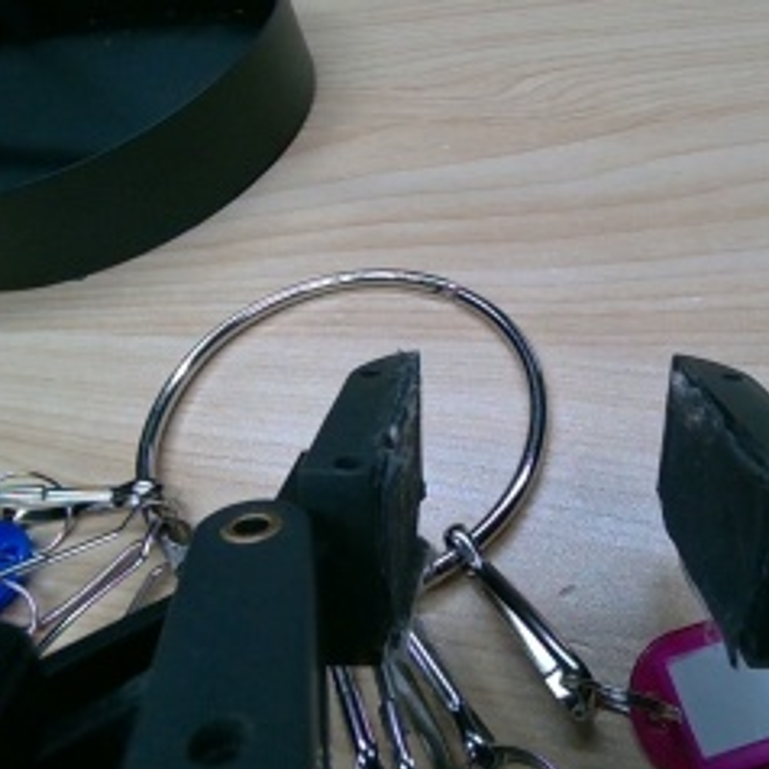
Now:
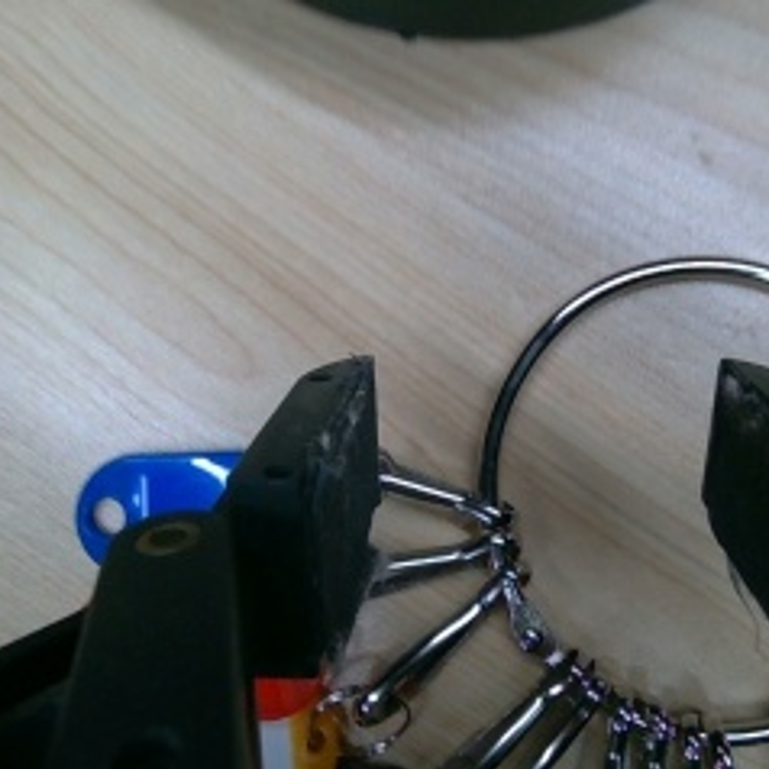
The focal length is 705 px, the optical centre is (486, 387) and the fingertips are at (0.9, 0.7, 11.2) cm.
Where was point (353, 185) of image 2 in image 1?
[47, 359]
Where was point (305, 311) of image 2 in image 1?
[10, 441]
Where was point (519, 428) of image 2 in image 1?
[176, 443]
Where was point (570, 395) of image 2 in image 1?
[214, 407]
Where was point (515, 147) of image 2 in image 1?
[155, 297]
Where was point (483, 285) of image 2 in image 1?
[143, 373]
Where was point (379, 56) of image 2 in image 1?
[63, 293]
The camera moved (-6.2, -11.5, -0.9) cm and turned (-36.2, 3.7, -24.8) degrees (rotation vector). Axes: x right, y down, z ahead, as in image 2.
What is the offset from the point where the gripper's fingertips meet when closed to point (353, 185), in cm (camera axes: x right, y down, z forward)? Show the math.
In image 1: (47, 359)
Lens distortion: small
Without the rotation = (47, 359) rotated by (36.2, -3.7, 24.8) degrees = (-18, -504)
Disparity in y = -504 - 185 = -689 px
Pixels from centre = -504 - 387 = -891 px
Depth = (focal length × move down - pixels from centre × move ahead) / disparity = (705 × (-11.5) - (-891) × (-0.9)) / (-689) = (-8107.5 - 801.9) / (-689) = -8909.4 / (-689) = 12.9 cm
Right of the camera = (x - centre x) × depth / focal length = (353 - 486) × 12.9 / 705 = -2.4 cm
Down from the camera = (y - centre y) × depth / focal length = (185 - 387) × 12.9 / 705 = -3.7 cm
From the fingertips = (right, down, depth) - fingertips = (-2.4, -3.7, 12.9) - (0.9, 0.7, 11.2) = (-3.3, -4.4, 1.7) cm
Between the fingers? no
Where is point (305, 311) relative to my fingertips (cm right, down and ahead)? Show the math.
In image 1: (10, 441)
Lens distortion: small
Without the rotation = (10, 441) rotated by (36.2, -3.7, 24.8) degrees = (-73, -374)
Disparity in y = -374 - 311 = -685 px
Pixels from centre = -374 - 387 = -761 px
Depth = (focal length × move down - pixels from centre × move ahead) / disparity = (705 × (-11.5) - (-761) × (-0.9)) / (-685) = (-8107.5 - 684.9) / (-685) = -8792.4 / (-685) = 12.8 cm
Right of the camera = (x - centre x) × depth / focal length = (305 - 486) × 12.8 / 705 = -3.3 cm
Down from the camera = (y - centre y) × depth / focal length = (311 - 387) × 12.8 / 705 = -1.4 cm
From the fingertips = (right, down, depth) - fingertips = (-3.3, -1.4, 12.8) - (0.9, 0.7, 11.2) = (-4.2, -2.1, 1.6) cm
Between the fingers? no
